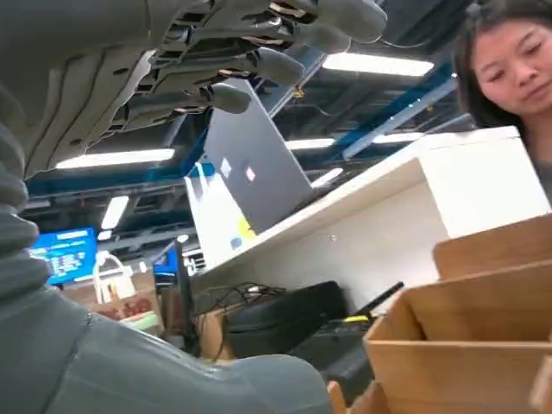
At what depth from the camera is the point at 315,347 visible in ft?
1.677

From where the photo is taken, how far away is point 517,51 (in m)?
0.583

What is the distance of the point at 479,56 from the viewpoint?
2.046ft

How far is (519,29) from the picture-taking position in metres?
0.577

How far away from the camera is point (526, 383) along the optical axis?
0.436 feet

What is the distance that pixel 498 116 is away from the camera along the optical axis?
26.16 inches

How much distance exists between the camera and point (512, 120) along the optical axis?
659mm

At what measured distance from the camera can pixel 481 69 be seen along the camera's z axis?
2.061ft

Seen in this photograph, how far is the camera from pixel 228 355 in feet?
2.880
